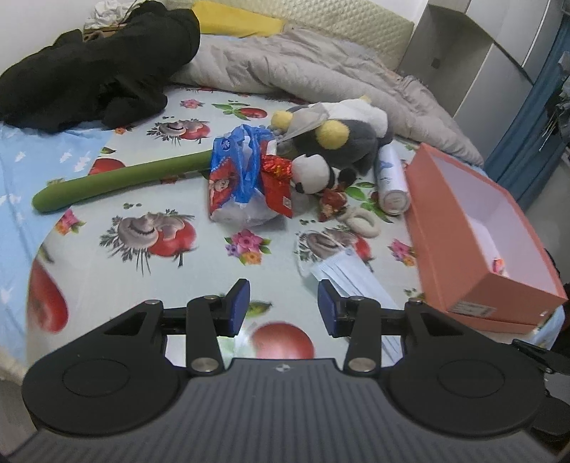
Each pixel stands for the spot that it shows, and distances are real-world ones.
- d(the spot at (208, 180), the spot at (461, 142)): 97.0 cm
- camera range to the spot at (420, 286): 36.9 cm
- depth diff the spot at (289, 198) - the spot at (230, 270): 7.1 cm
- point-to-point distance the spot at (230, 270)–the spot at (289, 198): 13.4 cm
- closest to lens, the spot at (159, 111) or the spot at (208, 180): The spot at (208, 180)
- the spot at (461, 142) vs the spot at (312, 200) nearer camera: The spot at (312, 200)
- straight-line distance the spot at (159, 111) to the spot at (420, 286): 59.8 cm
